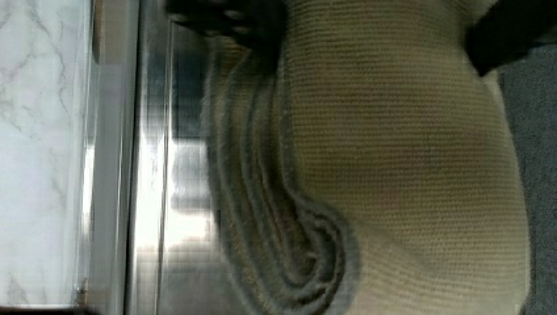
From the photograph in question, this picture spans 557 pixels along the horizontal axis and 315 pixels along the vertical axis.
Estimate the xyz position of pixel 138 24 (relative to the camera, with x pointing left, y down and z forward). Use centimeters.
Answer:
(6.1, -5.4, 16.9)

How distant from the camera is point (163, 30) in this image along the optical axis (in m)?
0.167

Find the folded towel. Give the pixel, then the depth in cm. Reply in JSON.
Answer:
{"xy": [401, 171], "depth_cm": 12.9}

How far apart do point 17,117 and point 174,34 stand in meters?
0.232

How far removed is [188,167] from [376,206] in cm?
7.9

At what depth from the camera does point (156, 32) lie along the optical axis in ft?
0.549

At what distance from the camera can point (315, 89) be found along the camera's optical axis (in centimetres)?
13.0

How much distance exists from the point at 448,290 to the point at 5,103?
34.6 cm

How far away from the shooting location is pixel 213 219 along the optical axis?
0.163 meters

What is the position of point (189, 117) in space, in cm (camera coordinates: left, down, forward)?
(3.9, -1.5, 16.5)

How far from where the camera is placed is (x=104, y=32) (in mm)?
181

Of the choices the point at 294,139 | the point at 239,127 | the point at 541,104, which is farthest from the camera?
the point at 541,104

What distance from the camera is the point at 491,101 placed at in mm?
145

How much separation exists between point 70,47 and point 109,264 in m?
0.252

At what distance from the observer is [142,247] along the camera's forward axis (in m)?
0.159

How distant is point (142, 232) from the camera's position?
160mm

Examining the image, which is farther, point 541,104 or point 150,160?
point 541,104
